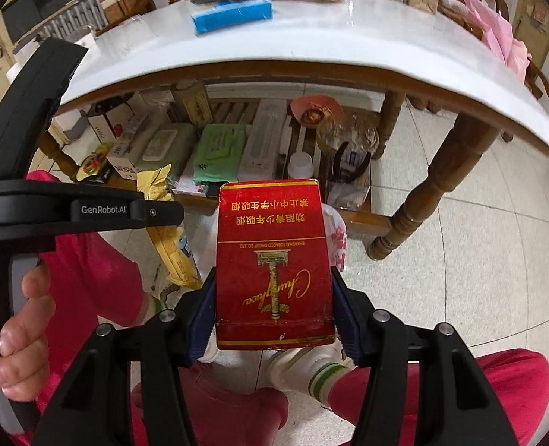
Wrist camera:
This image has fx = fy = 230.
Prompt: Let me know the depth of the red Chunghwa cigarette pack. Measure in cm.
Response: Approx. 10.5 centimeters.

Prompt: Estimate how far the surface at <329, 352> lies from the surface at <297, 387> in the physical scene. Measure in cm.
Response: Approx. 9.2 centimeters.

